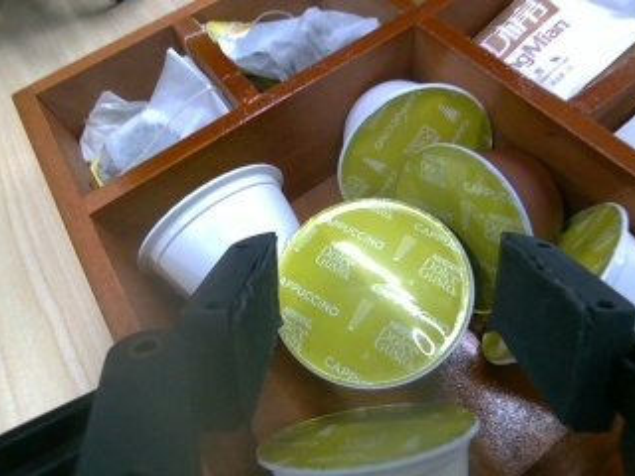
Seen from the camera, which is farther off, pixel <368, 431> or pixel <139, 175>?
pixel <139, 175>
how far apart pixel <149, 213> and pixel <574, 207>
12.8cm
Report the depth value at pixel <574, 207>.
12.2cm
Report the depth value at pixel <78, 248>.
11.9cm
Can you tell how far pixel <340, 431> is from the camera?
10.7cm
